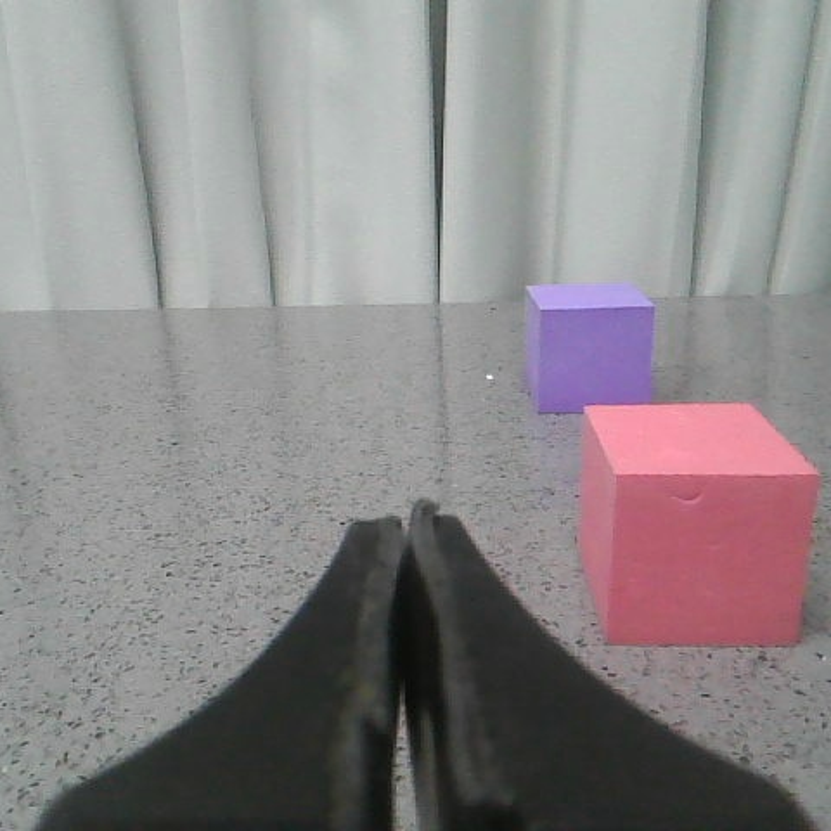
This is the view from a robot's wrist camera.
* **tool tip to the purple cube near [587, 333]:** 355 millimetres
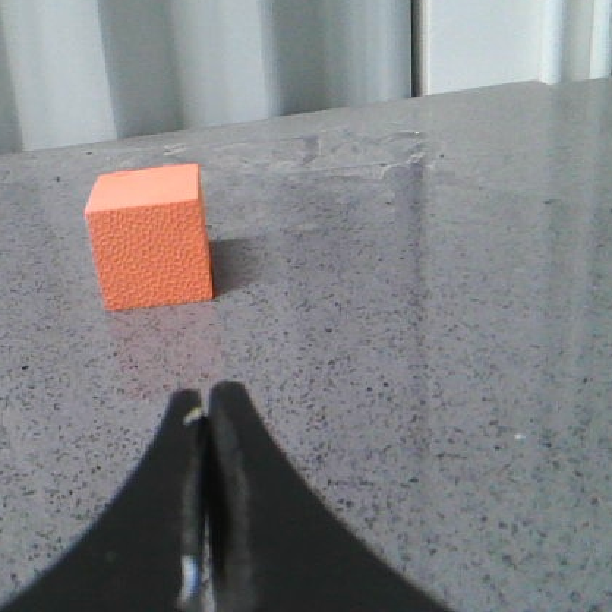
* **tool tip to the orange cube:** 247 millimetres
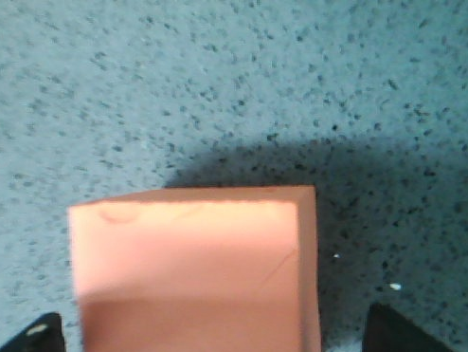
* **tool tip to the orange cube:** 25 millimetres
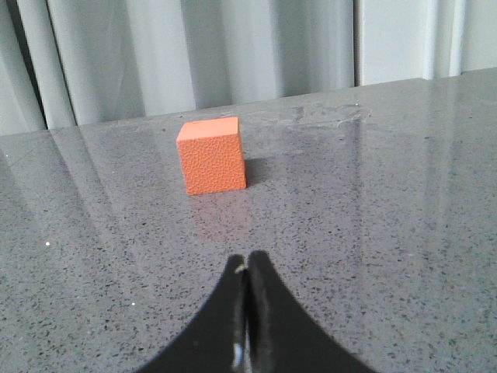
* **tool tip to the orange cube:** 247 millimetres
